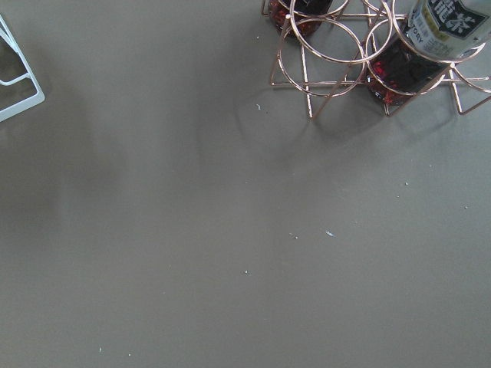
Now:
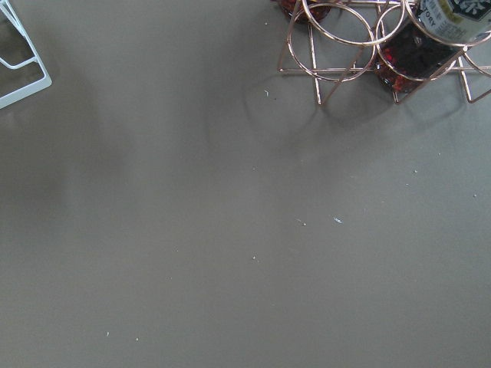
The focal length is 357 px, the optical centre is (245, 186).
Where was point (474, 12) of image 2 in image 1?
[460, 31]
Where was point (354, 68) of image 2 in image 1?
[345, 81]
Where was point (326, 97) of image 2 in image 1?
[317, 111]
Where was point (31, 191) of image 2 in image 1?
[24, 207]
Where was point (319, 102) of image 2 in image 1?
[310, 115]
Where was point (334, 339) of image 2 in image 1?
[327, 352]
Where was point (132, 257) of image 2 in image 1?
[124, 272]
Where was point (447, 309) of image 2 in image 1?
[439, 321]
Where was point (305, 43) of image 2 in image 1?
[297, 56]
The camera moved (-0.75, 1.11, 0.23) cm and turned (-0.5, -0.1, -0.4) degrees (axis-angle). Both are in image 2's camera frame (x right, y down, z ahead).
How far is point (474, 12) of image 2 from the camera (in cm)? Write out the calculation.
In image 1: (460, 31)
Lens distortion: small
With the camera's turn undone = (460, 31) rotated by (0.5, 0.1, 0.4) degrees = (463, 29)
Parallax in y = 29 - 12 = 17 px
Pixels from centre = 29 - 186 = -157 px
Depth = (focal length × move down - pixels from centre × move ahead) / parallax = (357 × 1.11 - (-157) × 0.23) / 17 = (396.27 - (-36.11)) / 17 = 432.38 / 17 = 25.4 cm
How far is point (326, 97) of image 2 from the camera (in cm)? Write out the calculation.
In image 1: (317, 111)
Lens distortion: small
With the camera's turn undone = (317, 111) rotated by (0.5, 0.1, 0.4) degrees = (318, 108)
Parallax in y = 108 - 97 = 11 px
Pixels from centre = 108 - 186 = -78 px
Depth = (focal length × move down - pixels from centre × move ahead) / parallax = (357 × 1.11 - (-78) × 0.23) / 11 = (396.27 - (-17.94)) / 11 = 414.21 / 11 = 37.7 cm
